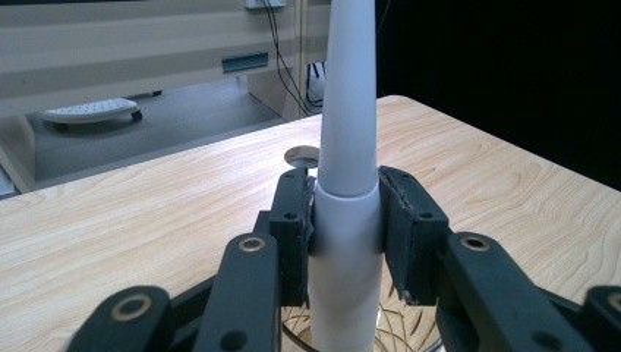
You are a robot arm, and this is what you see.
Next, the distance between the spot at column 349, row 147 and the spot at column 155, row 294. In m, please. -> 0.057 meters
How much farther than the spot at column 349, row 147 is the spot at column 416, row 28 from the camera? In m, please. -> 1.171 meters
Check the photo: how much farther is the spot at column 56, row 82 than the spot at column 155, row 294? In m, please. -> 0.949 meters
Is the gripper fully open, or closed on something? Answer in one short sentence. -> The gripper is closed around a smooth white object.
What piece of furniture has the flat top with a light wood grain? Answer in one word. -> Table
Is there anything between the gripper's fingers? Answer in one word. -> Yes
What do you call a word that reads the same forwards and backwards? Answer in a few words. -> A palindrome
